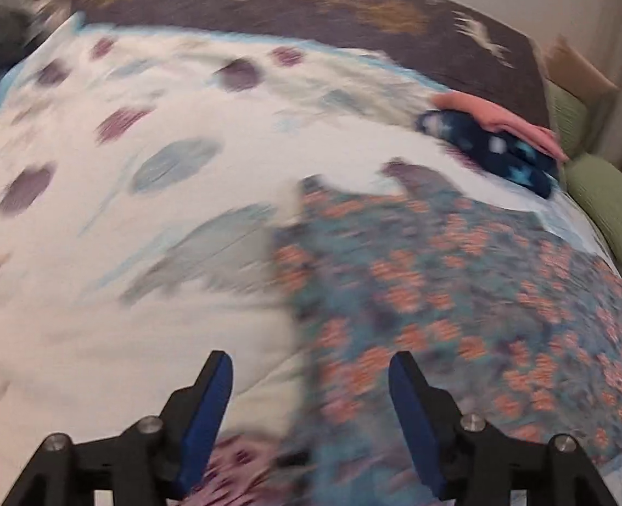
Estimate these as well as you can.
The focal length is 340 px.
### Determine whether the shell-print bedspread at (50, 312) is positioned at a distance of less than 0.4 m from the camera. Return JSON.
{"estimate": true}

### Depth-wise, the spot at pixel (289, 292) or the spot at pixel (402, 366): which comes first? Return JSON.
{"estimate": "spot at pixel (402, 366)"}

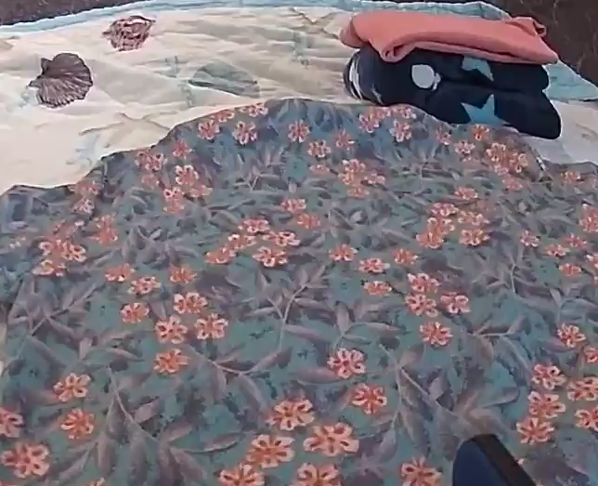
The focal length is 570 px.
### Determine whether the spot at pixel (315, 187) is positioned at a distance of less than 0.2 m from the camera. Return JSON.
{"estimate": false}

### Depth-wise, the spot at pixel (496, 297) or the spot at pixel (38, 232): which comes first? Return JSON.
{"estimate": "spot at pixel (496, 297)"}

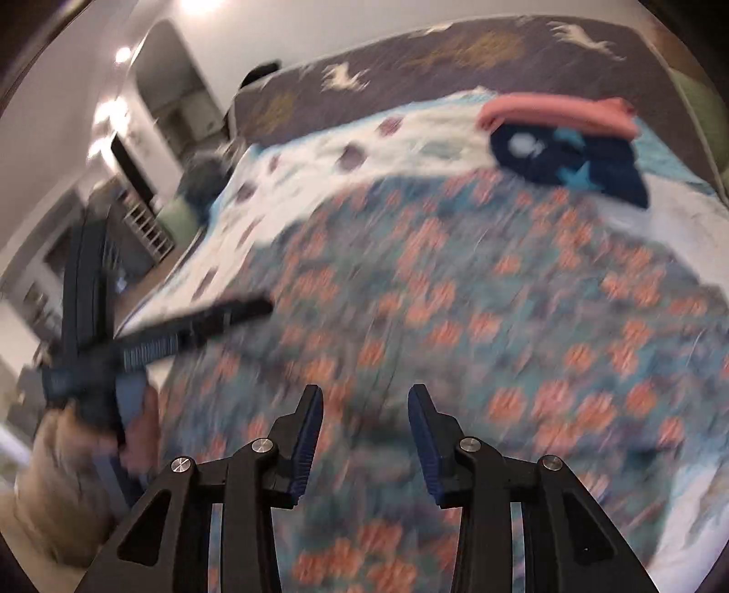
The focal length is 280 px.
### Determine whether the spot at pixel (316, 535) is positioned at a distance of less than 0.05 m from the camera. Return JSON.
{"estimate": false}

### Depth-wise, the spot at pixel (316, 524) or the cloth at (456, 297): which comes first? Return JSON.
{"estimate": "spot at pixel (316, 524)"}

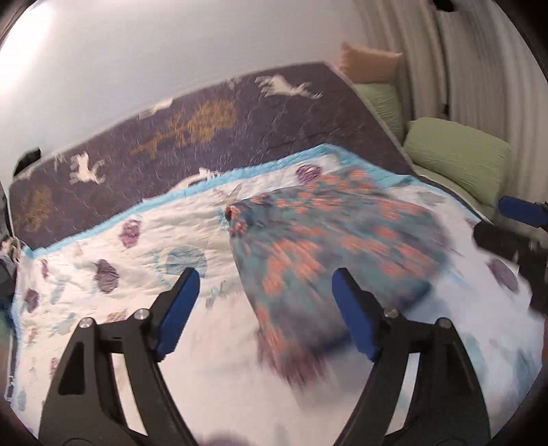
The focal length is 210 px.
### Determine whether the spot at pixel (390, 99) is positioned at a distance of less than 2.1 m from the camera. Return JSON.
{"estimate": true}

### Depth-wise, the spot at pixel (229, 248) or the spot at pixel (239, 78): which comes first? Return JSON.
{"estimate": "spot at pixel (229, 248)"}

